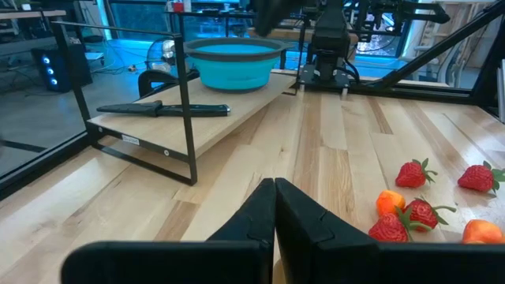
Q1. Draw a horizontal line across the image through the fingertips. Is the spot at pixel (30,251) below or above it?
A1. Below

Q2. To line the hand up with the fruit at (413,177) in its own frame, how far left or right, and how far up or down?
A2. Right by 7.6 inches / down by 3.8 inches

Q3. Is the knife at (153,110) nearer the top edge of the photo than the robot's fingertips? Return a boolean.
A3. True

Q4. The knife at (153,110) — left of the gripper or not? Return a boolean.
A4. True

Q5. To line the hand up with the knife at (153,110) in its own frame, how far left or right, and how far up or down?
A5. Left by 6.5 inches / down by 1.1 inches

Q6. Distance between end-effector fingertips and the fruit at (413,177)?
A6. 11.5 inches

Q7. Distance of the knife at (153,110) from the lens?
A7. 15.4 inches

